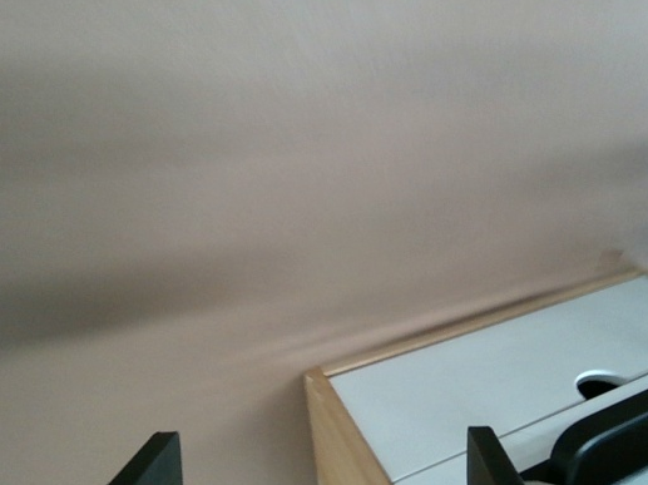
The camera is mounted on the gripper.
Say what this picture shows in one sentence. A tilted view shows a white piece of furniture with light wood edging against a plain beige surface, with dark gripper parts along the bottom edge.
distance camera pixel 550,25 Around 33.2 centimeters.
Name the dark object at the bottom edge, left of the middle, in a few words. a dark gripper finger
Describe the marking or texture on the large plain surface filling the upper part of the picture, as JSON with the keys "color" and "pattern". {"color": "beige-grey", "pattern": "soft, blurry darker shadow bands"}
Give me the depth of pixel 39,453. Around 30.7 centimeters.
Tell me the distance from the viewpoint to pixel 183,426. Around 33.8 centimeters.
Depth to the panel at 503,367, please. Around 34.1 centimeters.
